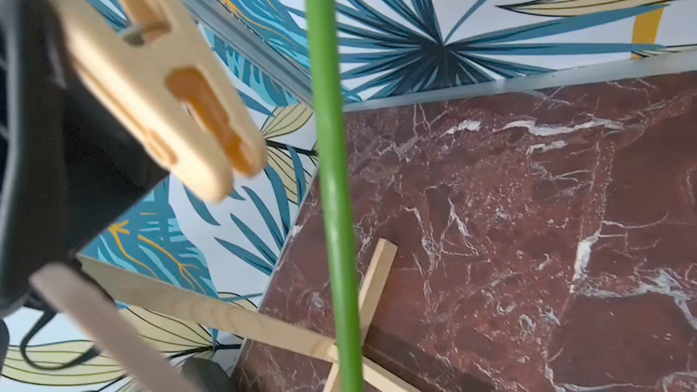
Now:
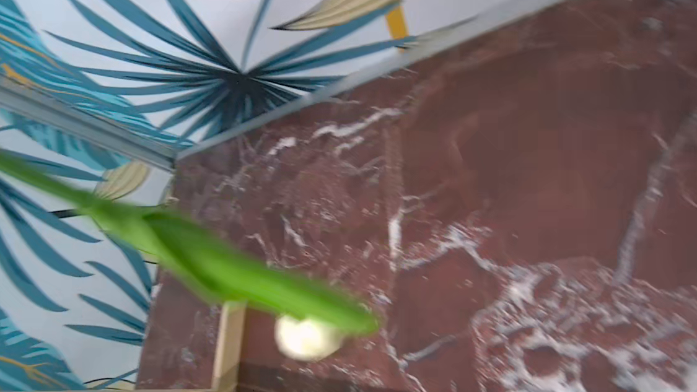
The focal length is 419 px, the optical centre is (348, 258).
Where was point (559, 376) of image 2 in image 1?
out of view
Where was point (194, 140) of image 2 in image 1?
[363, 97]
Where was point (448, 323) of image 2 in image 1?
[630, 370]
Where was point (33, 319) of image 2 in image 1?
[193, 225]
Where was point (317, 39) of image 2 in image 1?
[543, 26]
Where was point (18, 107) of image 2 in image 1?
[221, 31]
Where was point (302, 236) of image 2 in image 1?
[467, 226]
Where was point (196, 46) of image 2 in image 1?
[409, 8]
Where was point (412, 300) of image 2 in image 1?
[587, 331]
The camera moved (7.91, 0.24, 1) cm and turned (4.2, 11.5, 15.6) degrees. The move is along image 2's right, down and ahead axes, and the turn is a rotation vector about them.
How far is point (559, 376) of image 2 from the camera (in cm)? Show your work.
Match in image 1: out of view, so can't triangulate
Depth ≈ 26.7 cm
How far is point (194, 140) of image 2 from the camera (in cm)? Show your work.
Match in image 1: (363, 97)
Lens distortion: small, but non-square pixels can throw off triangulation
Depth ≈ 70.6 cm
